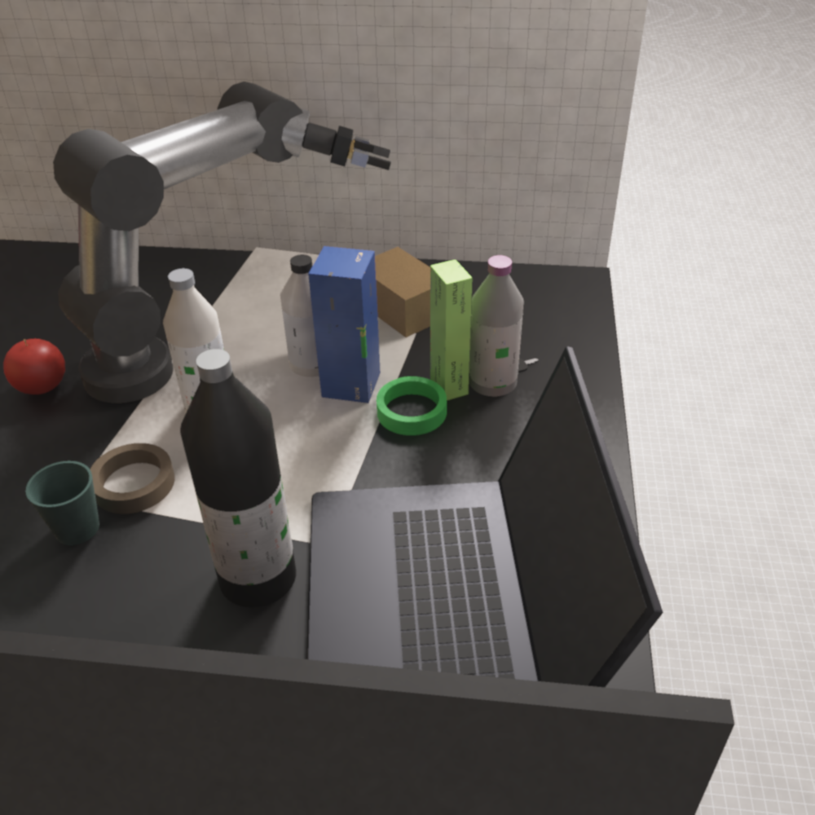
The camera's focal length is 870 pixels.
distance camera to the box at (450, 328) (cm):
114
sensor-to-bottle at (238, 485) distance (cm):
83
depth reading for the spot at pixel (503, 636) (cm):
91
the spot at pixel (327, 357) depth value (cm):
118
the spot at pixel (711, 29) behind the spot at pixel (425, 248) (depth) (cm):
287
